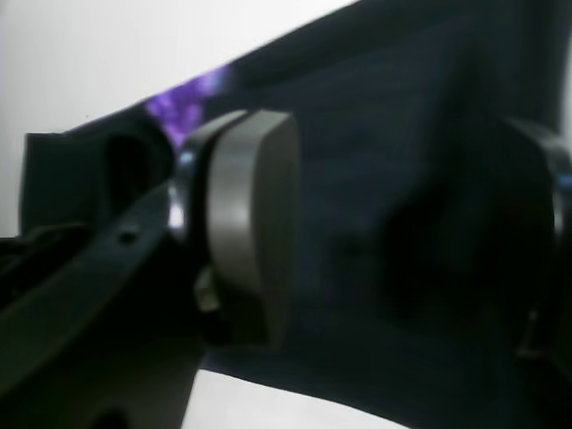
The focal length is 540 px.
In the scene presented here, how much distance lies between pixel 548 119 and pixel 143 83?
298mm

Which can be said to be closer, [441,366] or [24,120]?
[441,366]

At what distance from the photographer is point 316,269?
0.267 meters

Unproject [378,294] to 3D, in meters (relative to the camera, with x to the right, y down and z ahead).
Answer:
(0.043, 0.036, 0.242)

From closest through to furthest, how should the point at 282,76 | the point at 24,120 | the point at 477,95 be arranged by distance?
the point at 477,95
the point at 282,76
the point at 24,120

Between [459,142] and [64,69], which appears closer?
[459,142]

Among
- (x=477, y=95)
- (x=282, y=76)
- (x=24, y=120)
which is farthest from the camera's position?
(x=24, y=120)

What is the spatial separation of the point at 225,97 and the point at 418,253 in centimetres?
16.1

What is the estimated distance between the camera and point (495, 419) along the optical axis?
20.6 centimetres

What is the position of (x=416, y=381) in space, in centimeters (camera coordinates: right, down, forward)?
(5.8, 7.4, 23.2)

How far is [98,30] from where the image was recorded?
0.452 metres

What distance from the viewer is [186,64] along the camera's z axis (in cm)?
36.1

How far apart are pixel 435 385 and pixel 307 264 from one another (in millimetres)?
85

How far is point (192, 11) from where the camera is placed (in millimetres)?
353

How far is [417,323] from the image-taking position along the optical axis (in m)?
0.230

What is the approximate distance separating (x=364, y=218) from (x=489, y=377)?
3.34 inches

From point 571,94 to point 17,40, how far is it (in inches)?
21.96

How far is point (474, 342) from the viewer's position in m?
0.212

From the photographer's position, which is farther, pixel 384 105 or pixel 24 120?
pixel 24 120

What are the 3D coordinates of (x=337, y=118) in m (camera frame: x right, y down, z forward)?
(0.025, -0.046, 0.254)

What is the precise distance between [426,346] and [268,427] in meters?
0.129

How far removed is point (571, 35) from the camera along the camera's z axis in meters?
0.176

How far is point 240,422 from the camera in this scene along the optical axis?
13.19 inches
